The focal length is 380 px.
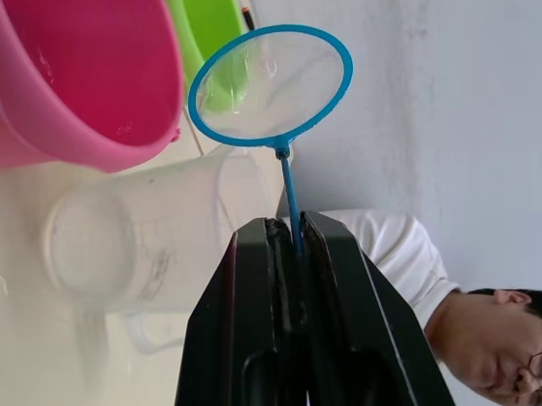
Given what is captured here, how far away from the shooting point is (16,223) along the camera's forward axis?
0.665ft

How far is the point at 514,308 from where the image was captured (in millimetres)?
759

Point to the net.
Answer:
(270, 86)

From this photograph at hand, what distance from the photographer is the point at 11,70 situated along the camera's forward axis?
10.2 cm

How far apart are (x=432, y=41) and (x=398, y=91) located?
0.106 meters

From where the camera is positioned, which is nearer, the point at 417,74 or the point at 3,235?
the point at 3,235

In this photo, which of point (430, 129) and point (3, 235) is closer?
point (3, 235)

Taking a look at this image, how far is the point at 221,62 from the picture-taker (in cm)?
18.4

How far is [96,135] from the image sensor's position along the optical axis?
13.5cm

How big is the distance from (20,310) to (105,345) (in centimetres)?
6.7

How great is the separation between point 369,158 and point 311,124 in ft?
2.279

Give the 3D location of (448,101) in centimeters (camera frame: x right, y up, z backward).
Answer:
(32.9, 18.9, -71.1)

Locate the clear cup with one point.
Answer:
[140, 244]

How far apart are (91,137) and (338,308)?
110mm

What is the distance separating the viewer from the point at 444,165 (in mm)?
791

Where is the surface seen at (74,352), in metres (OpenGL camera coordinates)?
(-0.120, -0.091, -0.227)

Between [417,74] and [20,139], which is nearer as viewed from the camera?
[20,139]

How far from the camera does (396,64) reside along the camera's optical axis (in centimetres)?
69.4

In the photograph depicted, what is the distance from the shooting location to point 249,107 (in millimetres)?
172
